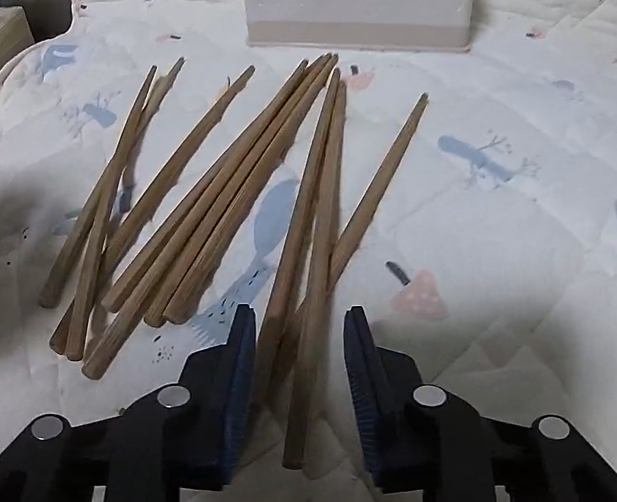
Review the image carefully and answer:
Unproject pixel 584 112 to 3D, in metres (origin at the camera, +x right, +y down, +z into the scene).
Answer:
(0.204, -0.096, 0.247)

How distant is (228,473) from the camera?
0.230ft

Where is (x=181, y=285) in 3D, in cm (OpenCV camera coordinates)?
(-5.1, 1.5, 16.6)

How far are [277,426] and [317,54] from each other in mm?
277

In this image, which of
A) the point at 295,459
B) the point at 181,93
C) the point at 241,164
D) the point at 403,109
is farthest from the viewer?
the point at 181,93

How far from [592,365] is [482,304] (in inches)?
2.15

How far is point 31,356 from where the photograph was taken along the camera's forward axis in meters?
0.15

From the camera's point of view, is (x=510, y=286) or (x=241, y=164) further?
(x=241, y=164)

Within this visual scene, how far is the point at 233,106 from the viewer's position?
263mm

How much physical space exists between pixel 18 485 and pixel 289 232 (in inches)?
5.71

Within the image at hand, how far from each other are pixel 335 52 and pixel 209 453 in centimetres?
30.9

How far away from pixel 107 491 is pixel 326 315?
0.11 m

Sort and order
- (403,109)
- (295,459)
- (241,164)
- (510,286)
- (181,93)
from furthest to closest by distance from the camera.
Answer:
(181,93)
(403,109)
(241,164)
(510,286)
(295,459)

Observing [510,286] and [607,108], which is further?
[607,108]

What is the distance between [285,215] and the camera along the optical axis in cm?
19.4

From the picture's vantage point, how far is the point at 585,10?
0.32 m

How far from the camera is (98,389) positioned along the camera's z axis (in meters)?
0.14

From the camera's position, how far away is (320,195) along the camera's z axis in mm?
196

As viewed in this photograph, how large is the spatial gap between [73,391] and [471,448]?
0.466 feet

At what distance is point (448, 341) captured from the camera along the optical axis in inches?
5.86

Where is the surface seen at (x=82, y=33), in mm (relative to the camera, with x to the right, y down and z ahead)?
(-253, -237, 373)

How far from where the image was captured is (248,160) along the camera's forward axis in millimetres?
215
